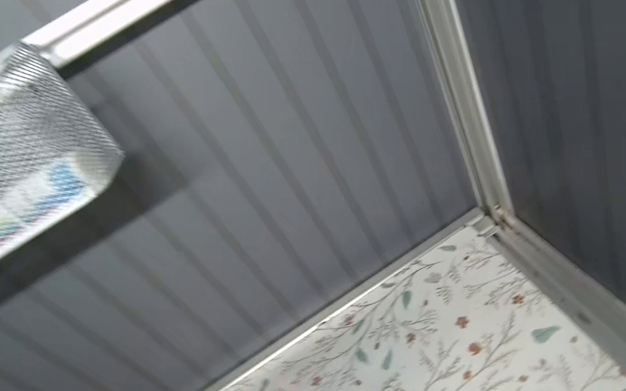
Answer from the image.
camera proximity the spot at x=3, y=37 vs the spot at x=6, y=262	The spot at x=3, y=37
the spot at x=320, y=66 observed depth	50.4 centimetres
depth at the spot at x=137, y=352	62.1 centimetres
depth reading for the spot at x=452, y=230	62.0 centimetres
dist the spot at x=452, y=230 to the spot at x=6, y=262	58.9 centimetres
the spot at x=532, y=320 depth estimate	43.8 centimetres
